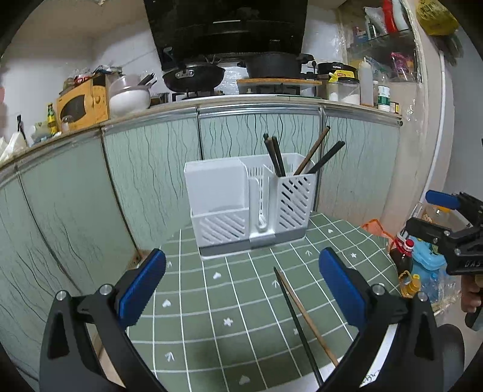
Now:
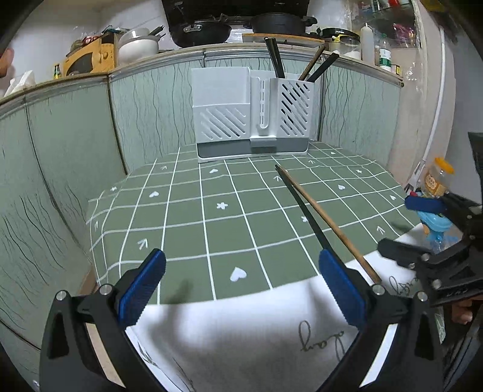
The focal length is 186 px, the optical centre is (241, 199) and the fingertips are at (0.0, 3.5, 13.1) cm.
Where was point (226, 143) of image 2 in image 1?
[226, 244]
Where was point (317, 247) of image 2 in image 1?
[303, 356]
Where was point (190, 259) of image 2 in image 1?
[208, 370]
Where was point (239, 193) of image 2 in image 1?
[242, 306]
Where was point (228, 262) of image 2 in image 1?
[236, 372]
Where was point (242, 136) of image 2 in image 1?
[242, 237]
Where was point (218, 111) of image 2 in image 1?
[217, 219]
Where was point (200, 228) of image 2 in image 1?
[212, 344]
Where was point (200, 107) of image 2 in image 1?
[199, 217]
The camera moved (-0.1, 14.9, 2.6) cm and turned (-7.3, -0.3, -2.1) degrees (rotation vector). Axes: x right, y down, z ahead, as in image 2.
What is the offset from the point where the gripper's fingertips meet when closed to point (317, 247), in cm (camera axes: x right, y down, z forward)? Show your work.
In image 1: (303, 356)
Lens distortion: too large to triangulate
Estimated depth ≈ 18.1 cm
Right of the camera ≈ 8.1 cm
Down from the camera ≈ 5.1 cm
Offset = (right, down, depth) − fingertips = (8.1, 5.1, 18.1) − (0.0, 3.5, 13.1) = (8.1, 1.6, 5.0) cm
Between the fingers? no
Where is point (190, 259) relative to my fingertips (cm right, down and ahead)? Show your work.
In image 1: (208, 370)
Lens distortion: too large to triangulate
Estimated depth ≈ 17.1 cm
Right of the camera ≈ -5.0 cm
Down from the camera ≈ 5.9 cm
Offset = (right, down, depth) − fingertips = (-5.0, 5.9, 17.1) − (0.0, 3.5, 13.1) = (-5.0, 2.4, 4.0) cm
Between the fingers? no
